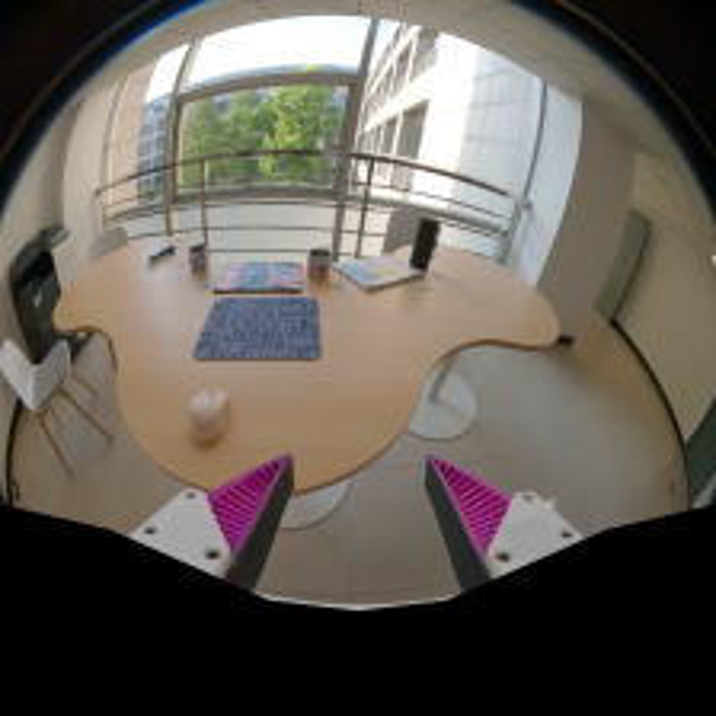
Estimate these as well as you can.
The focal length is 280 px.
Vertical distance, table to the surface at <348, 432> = 0 mm
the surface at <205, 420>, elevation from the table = 35 mm
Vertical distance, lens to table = 425 mm
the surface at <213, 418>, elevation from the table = 32 mm
